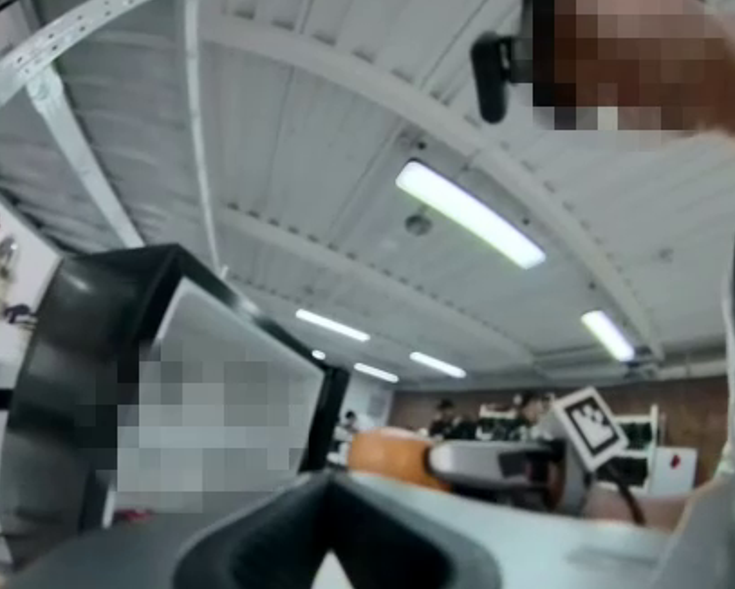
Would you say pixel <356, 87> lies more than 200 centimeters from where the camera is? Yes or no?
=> No.
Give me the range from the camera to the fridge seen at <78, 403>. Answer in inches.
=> 5.5 inches.
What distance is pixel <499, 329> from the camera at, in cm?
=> 390.6 centimeters.
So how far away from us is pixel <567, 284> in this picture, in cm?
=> 258.5 centimeters.
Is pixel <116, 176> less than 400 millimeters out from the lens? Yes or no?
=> No.
